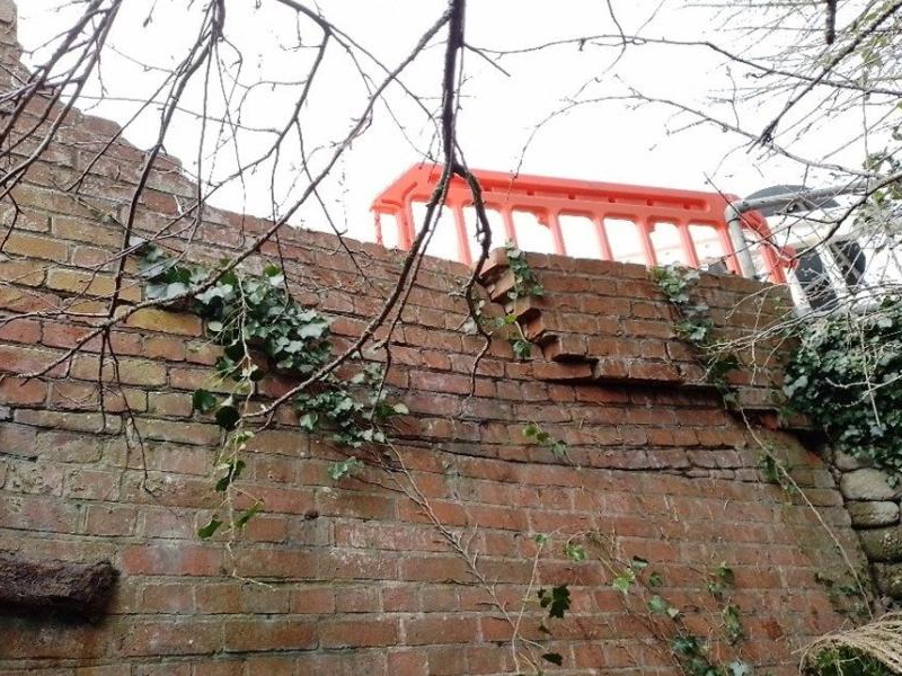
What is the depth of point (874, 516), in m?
3.264
